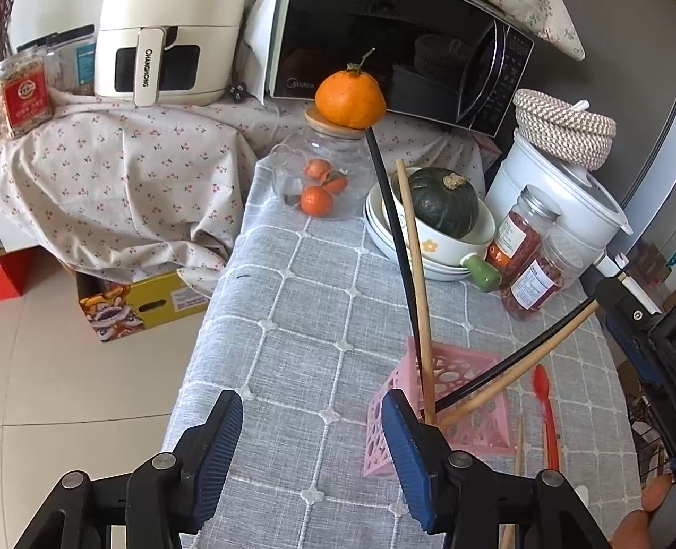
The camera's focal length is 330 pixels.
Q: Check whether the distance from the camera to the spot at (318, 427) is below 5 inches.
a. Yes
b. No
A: b
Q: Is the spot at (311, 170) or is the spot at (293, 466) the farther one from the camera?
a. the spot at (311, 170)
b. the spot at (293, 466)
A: a
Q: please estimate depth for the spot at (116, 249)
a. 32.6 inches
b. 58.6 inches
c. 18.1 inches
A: c
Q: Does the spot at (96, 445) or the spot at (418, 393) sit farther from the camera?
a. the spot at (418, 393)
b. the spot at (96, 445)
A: b
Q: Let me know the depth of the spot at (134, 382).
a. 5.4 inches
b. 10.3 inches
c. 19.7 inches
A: c
